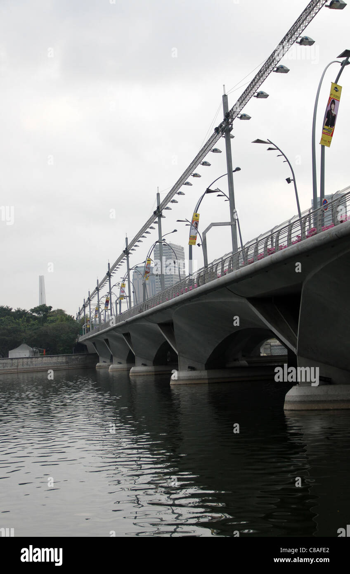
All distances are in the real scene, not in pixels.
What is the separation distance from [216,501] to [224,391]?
2532 centimetres

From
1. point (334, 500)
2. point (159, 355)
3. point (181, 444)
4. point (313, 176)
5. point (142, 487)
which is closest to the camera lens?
point (334, 500)

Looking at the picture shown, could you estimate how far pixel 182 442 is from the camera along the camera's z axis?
57.8 ft

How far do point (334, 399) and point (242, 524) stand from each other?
1487 cm

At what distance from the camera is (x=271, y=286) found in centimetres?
2584

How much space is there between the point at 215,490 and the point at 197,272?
2537 cm

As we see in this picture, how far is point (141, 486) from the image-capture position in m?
12.4

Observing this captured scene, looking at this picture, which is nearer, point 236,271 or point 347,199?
point 347,199

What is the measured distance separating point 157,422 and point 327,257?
31.4 feet

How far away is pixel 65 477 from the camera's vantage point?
44.9 ft

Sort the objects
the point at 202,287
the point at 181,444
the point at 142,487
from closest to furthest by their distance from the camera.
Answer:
1. the point at 142,487
2. the point at 181,444
3. the point at 202,287

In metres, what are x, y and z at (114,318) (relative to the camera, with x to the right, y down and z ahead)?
(-8.25, 4.28, 73.94)

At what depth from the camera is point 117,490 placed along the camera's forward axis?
476 inches

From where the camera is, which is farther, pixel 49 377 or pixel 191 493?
pixel 49 377

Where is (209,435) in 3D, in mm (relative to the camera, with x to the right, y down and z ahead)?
(1190, 5079, 18625)

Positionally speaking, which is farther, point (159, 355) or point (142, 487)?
point (159, 355)

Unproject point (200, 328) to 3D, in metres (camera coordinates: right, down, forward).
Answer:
(1.92, 3.14, 41.34)

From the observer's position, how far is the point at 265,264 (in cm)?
2336

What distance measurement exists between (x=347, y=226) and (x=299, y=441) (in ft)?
22.4

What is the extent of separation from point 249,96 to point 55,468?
26.4 metres

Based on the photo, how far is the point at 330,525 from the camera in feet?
29.2

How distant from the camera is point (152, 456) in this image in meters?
15.7

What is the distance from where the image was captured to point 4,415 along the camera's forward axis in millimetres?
28844
